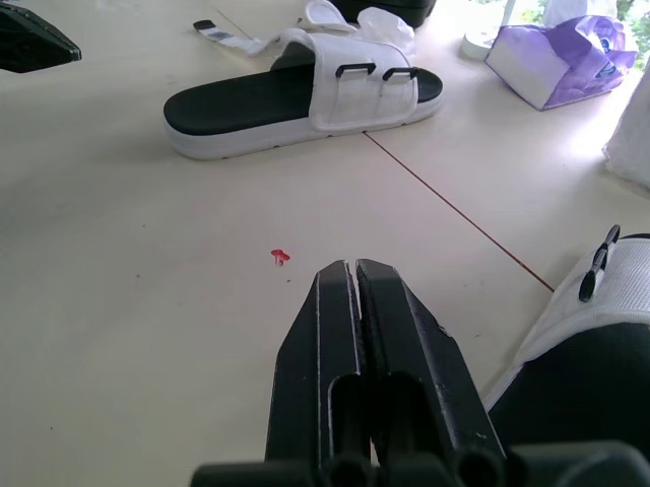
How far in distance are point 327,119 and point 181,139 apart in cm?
11.7

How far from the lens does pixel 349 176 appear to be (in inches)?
11.87

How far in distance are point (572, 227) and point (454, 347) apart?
0.265m

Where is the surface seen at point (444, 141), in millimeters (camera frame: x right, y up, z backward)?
(102, 91, -340)

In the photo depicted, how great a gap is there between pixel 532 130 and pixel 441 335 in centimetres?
36.5

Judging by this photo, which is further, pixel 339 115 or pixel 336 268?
pixel 339 115

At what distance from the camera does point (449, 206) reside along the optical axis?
0.287 m

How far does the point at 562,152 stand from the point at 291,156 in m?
0.239

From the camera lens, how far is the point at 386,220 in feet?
0.896

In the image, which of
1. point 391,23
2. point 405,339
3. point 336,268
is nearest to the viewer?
point 405,339

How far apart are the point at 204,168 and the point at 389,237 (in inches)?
5.85

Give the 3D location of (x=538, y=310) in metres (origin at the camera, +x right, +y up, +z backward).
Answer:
(0.125, -0.038, -0.230)

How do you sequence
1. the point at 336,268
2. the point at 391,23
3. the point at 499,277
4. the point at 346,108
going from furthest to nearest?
the point at 391,23 → the point at 346,108 → the point at 499,277 → the point at 336,268

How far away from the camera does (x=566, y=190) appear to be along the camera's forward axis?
0.309 meters

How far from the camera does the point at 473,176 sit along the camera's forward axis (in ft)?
1.025

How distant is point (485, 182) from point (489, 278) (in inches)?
3.86

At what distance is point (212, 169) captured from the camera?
0.298 m

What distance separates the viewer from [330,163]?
1.017 feet

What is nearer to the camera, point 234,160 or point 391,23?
point 234,160

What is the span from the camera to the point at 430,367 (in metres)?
0.062

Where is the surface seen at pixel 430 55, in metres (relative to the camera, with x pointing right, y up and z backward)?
(0.119, 0.221, -0.451)

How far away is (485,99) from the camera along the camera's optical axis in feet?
1.303

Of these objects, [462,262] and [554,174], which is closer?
[462,262]
